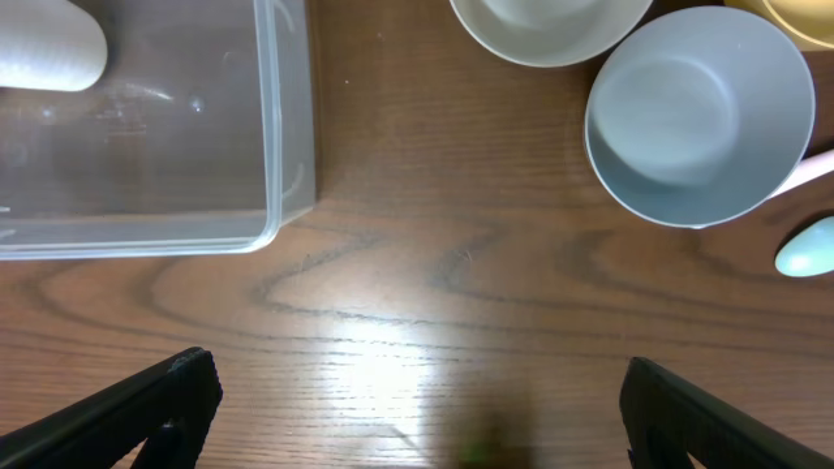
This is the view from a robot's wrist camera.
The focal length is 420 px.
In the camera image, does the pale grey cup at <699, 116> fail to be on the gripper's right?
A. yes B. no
B
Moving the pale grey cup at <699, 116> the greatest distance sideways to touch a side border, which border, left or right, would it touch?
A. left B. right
A
